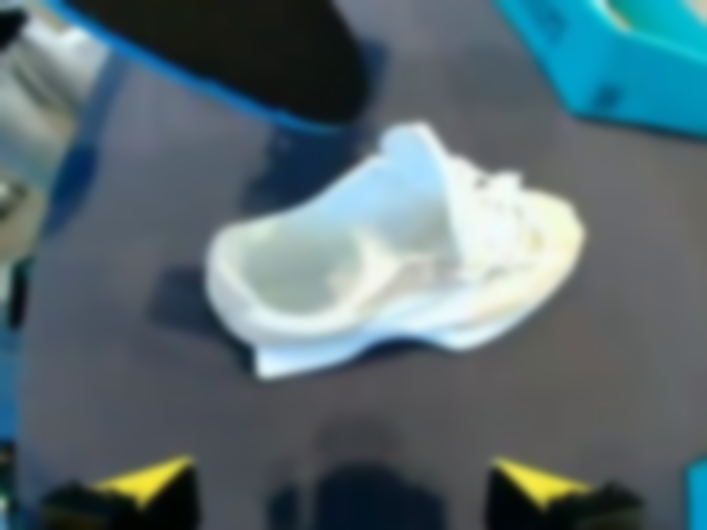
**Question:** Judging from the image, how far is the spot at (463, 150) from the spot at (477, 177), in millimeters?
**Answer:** 148 mm

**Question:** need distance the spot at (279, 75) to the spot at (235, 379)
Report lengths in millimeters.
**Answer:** 247 mm

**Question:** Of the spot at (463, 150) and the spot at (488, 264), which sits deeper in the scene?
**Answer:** The spot at (463, 150)

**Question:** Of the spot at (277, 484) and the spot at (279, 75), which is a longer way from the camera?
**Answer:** The spot at (277, 484)

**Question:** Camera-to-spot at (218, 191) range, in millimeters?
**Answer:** 379 mm

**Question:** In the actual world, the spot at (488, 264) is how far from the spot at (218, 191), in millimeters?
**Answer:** 268 mm

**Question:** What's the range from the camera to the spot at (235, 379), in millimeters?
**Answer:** 299 mm

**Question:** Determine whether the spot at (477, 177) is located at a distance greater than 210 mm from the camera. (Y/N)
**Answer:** Y

